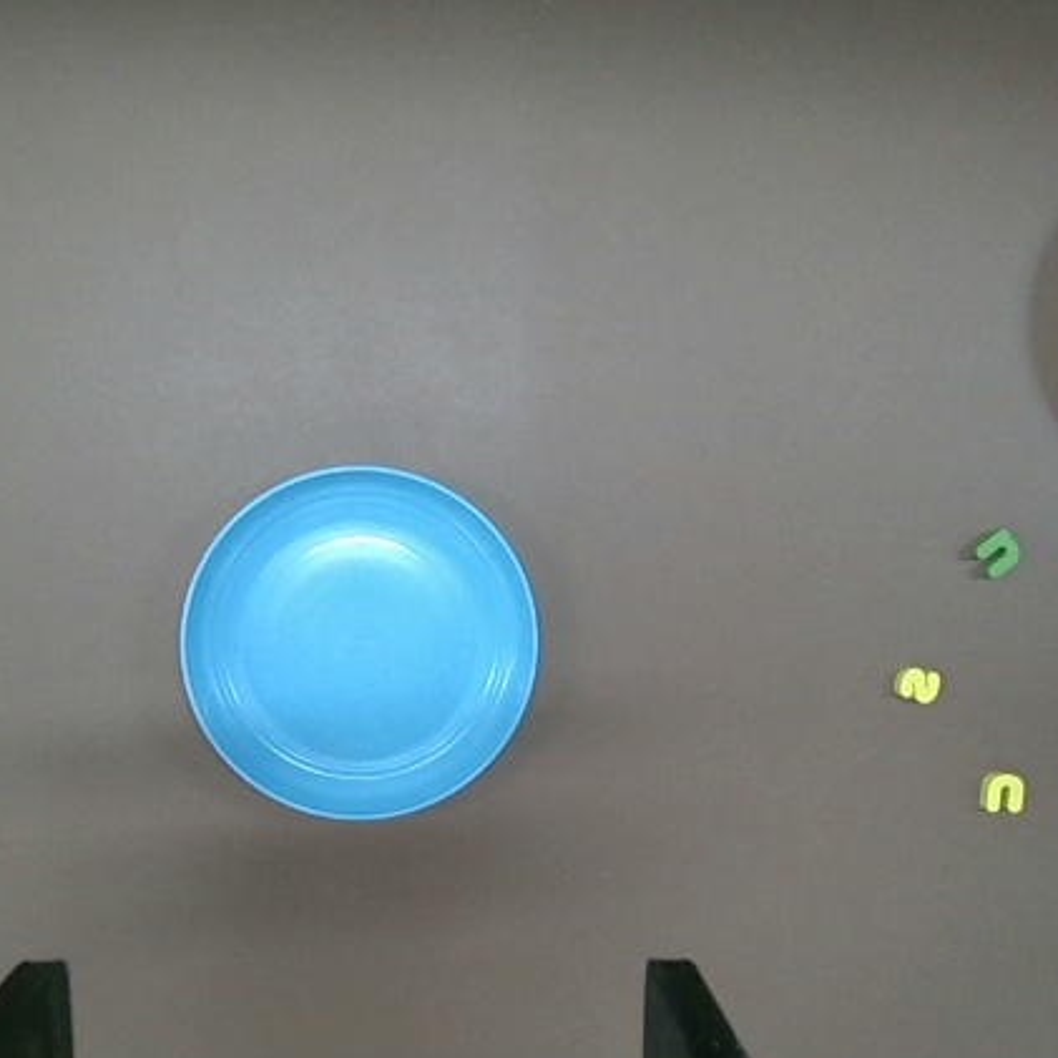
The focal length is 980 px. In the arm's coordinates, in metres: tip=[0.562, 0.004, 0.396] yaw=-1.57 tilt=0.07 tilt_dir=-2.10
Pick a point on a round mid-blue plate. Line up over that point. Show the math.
Round mid-blue plate: pixel (360, 616)
Spot straight below the gripper: (361, 638)
Gap right in the image ≈ 0.000 m
Gap up in the image ≈ 0.013 m
Image right, in the arm's axes = (cos(yaw), sin(yaw)) = (cos(-1.57), sin(-1.57)) = (0.001, -1.000)
Image up, in the arm's axes = (-sin(yaw), cos(yaw)) = (1.000, 0.001)
Move = gap right × image right + gap up × image up = 0.000 × (0.001, -1.000) + 0.013 × (1.000, 0.001) = (0.013, 0.000) m
New position = tip + move = (0.562, 0.004) + (0.013, 0.000) = (0.575, 0.004) m
Length of the move = √(0.013² + 0.000²) = 0.013 m
Lined up before the move (within 0.02 m)? 0.013 < 0.02, so yes
